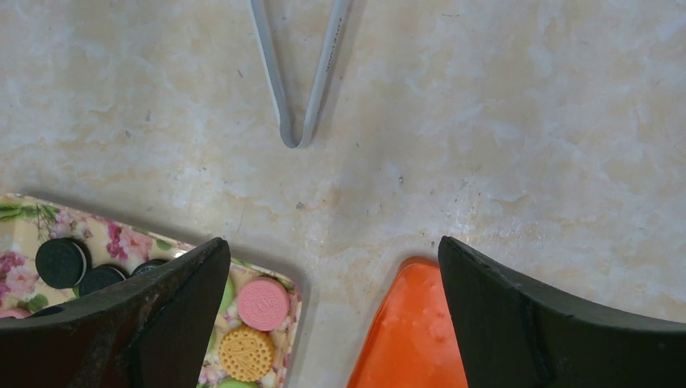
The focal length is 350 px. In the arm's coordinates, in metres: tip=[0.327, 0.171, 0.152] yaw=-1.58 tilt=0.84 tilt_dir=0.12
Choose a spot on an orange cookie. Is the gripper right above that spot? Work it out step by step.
Orange cookie: pixel (246, 347)
Where the gripper would land: (360, 215)
Offset right in the image ≈ -0.095 m
Offset up in the image ≈ -0.112 m
Image right, in the arm's axes = (cos(yaw), sin(yaw)) = (cos(-1.58), sin(-1.58)) = (-0.009, -1.000)
Image up, in the arm's axes = (-sin(yaw), cos(yaw)) = (1.000, -0.009)
Move = offset right × image right + offset up × image up = -0.095 × (-0.009, -1.000) + (-0.112) × (1.000, -0.009) = (-0.111, 0.096) m
Goal = tip + move = (0.327, 0.171) + (-0.111, 0.096) = (0.216, 0.267) m
Length of the move = √((-0.111)² + 0.096²) = 0.147 m
Lined up (within 0.02 m)? 0.147 ≥ 0.02, so no
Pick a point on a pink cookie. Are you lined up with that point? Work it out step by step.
Pink cookie: pixel (263, 295)
Where the gripper would land: (360, 215)
Offset right in the image ≈ -0.080 m
Offset up in the image ≈ -0.068 m
Image right, in the arm's axes = (cos(yaw), sin(yaw)) = (cos(-1.58), sin(-1.58)) = (-0.009, -1.000)
Image up, in the arm's axes = (-sin(yaw), cos(yaw)) = (1.000, -0.009)
Move = offset right × image right + offset up × image up = -0.080 × (-0.009, -1.000) + (-0.068) × (1.000, -0.009) = (-0.067, 0.081) m
Goal = tip + move = (0.327, 0.171) + (-0.067, 0.081) = (0.260, 0.252) m
Length of the move = √((-0.067)² + 0.081²) = 0.105 m
Lined up (within 0.02 m)? 0.105 ≥ 0.02, so no
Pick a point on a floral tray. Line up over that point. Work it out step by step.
Floral tray: pixel (36, 221)
Where the gripper would land: (360, 215)
Offset right in the image ≈ -0.302 m
Offset up in the image ≈ -0.011 m
Image right, in the arm's axes = (cos(yaw), sin(yaw)) = (cos(-1.58), sin(-1.58)) = (-0.009, -1.000)
Image up, in the arm's axes = (-sin(yaw), cos(yaw)) = (1.000, -0.009)
Move = offset right × image right + offset up × image up = -0.302 × (-0.009, -1.000) + (-0.011) × (1.000, -0.009) = (-0.008, 0.302) m
Goal = tip + move = (0.327, 0.171) + (-0.008, 0.302) = (0.319, 0.473) m
Length of the move = √((-0.008)² + 0.302²) = 0.302 m
Lined up before moving (within 0.02 m)? 0.302 ≥ 0.02, so no
